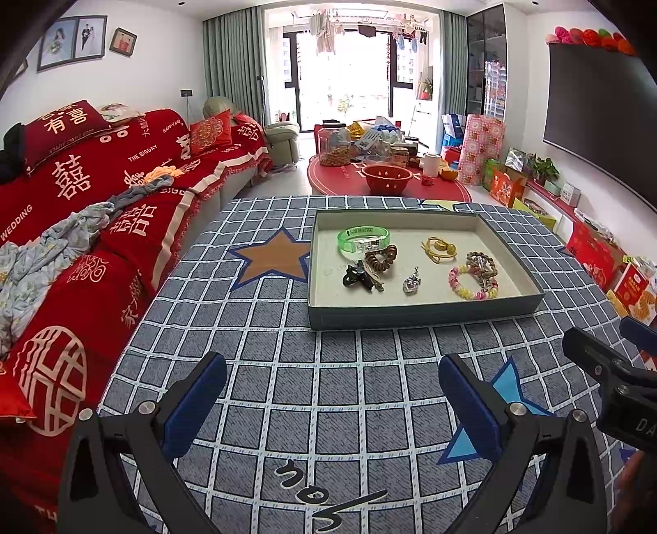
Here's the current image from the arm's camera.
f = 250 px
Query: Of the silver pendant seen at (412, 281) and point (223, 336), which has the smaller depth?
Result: Going with point (223, 336).
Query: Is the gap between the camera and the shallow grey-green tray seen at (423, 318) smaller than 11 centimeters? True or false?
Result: False
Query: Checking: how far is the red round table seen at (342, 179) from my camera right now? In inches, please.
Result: Its depth is about 37.9 inches.
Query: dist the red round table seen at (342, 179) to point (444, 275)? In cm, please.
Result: 77.5 centimeters
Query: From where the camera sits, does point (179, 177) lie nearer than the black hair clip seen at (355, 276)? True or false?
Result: False
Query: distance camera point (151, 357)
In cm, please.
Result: 22.3 centimeters, roughly.
